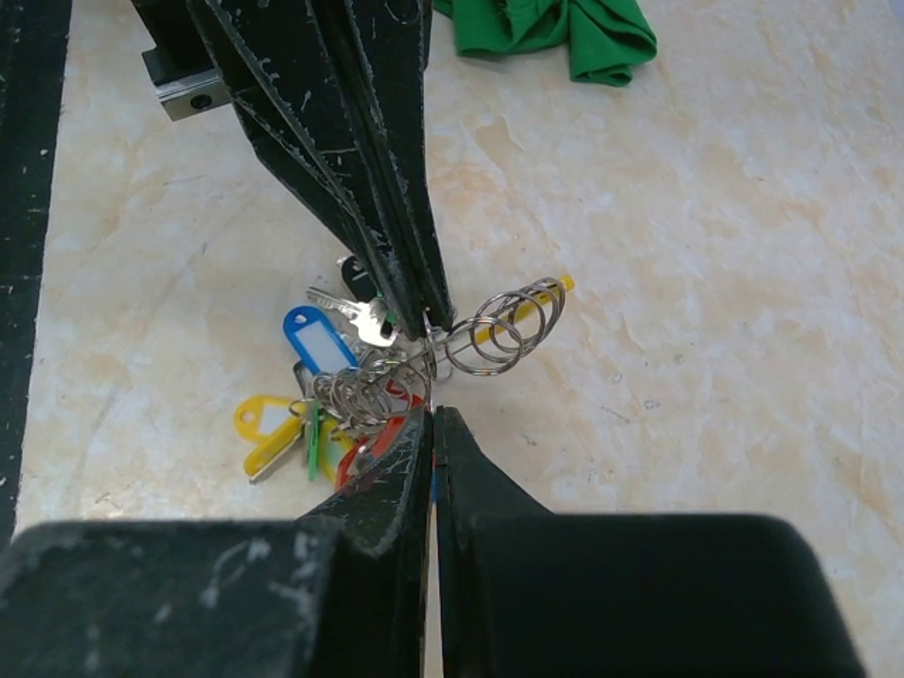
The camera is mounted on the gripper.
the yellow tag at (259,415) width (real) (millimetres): 24
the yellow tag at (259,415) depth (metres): 0.260
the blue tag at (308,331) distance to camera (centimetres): 27.6
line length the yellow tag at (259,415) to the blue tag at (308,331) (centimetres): 4.7
